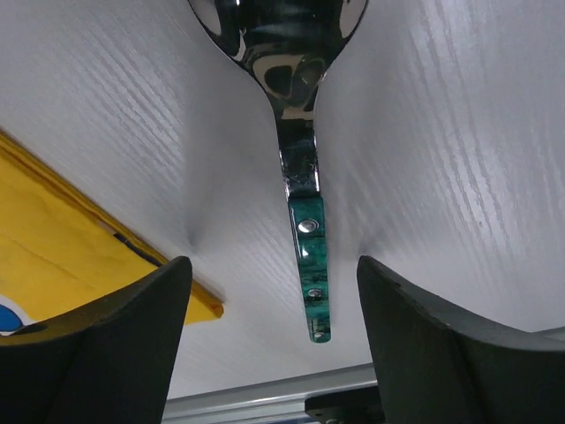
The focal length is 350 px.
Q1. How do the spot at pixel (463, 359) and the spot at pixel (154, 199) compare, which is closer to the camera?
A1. The spot at pixel (463, 359)

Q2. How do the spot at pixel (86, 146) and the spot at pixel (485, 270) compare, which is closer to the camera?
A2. The spot at pixel (86, 146)

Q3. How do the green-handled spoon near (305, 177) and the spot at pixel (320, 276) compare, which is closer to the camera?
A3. The green-handled spoon near (305, 177)

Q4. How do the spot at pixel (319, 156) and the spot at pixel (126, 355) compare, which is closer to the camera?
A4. The spot at pixel (126, 355)

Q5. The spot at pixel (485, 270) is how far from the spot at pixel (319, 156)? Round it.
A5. 4 inches

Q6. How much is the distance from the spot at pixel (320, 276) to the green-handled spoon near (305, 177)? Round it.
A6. 2 inches

